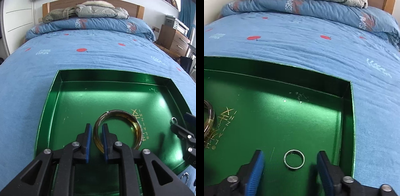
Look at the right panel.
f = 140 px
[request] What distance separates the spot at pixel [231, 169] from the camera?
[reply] 10.5 cm
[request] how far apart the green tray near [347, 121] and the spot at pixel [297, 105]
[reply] 7.0 cm
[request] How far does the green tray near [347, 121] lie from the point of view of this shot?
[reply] 14.6 cm
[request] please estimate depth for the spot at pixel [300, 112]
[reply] 17.2 cm
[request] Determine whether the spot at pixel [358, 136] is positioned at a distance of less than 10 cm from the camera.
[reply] Nope
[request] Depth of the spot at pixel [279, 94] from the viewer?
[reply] 19.1 cm
